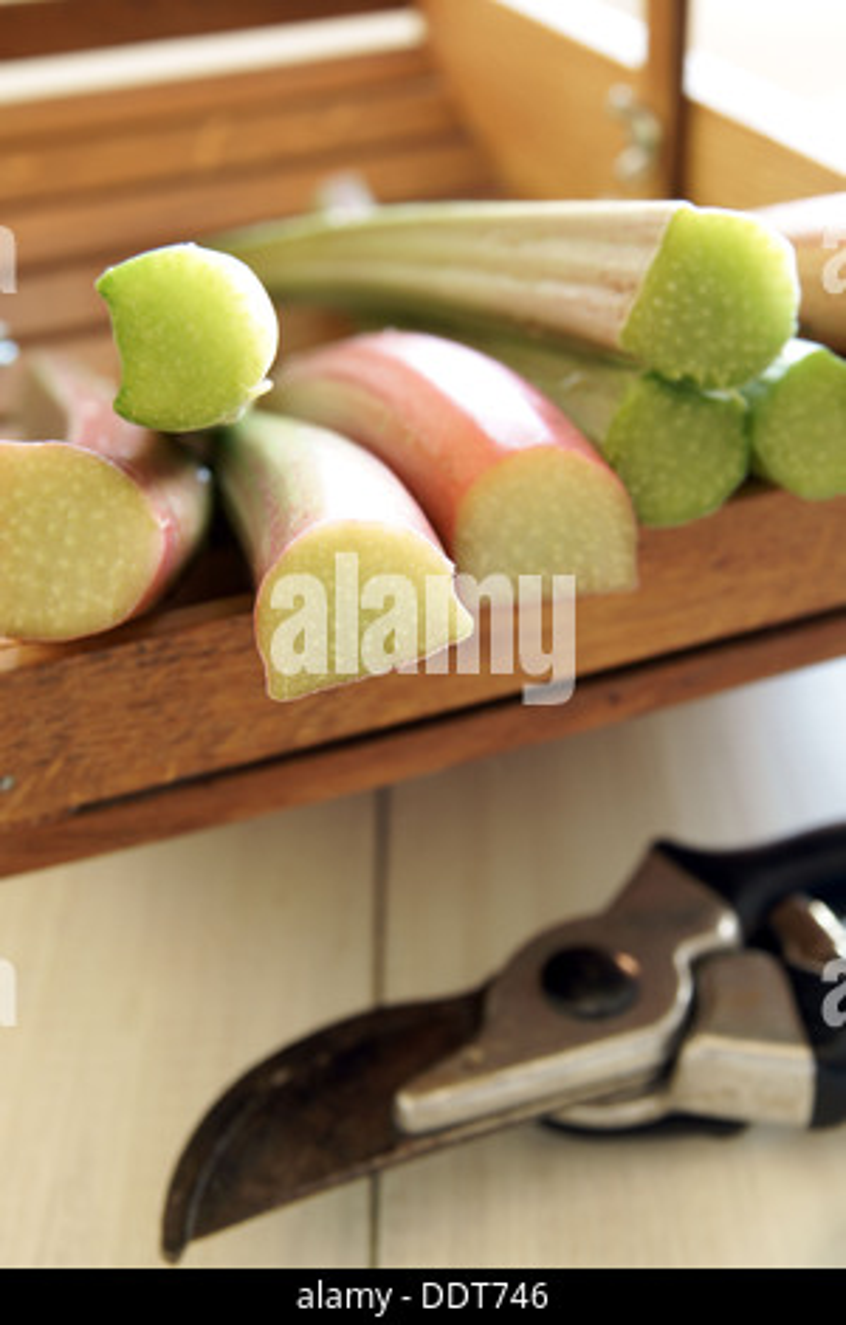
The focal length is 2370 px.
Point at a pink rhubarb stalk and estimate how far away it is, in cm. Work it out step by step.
Position in the image: (475, 458)
Opposite edges: (308, 350), (635, 570)
Apparent size = √((635 − 308)² + (570 − 350)²) = 394 px
Physical size ≈ 5.4 cm
Distance from the camera = focal length × physical size / apparent size = 2370 × 5.4 / 394 = 32.5 cm
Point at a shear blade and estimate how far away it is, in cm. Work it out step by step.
Position in the image: (311, 1117)
Opposite edges: (162, 1230), (483, 993)
Apparent size = √((483 − 162)² + (1230 − 993)²) = 399 px
Physical size ≈ 6.0 cm
Distance from the camera = focal length × physical size / apparent size = 2370 × 6.0 / 399 = 35.6 cm
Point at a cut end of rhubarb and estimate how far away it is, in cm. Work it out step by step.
Position in the image: (353, 607)
Opposite edges: (258, 641), (452, 573)
Apparent size = √((452 − 258)² + (641 − 573)²) = 206 px
Physical size ≈ 2.6 cm
Distance from the camera = focal length × physical size / apparent size = 2370 × 2.6 / 206 = 29.9 cm
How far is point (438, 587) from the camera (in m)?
0.302
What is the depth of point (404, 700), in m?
0.357
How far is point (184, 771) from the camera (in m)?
0.349
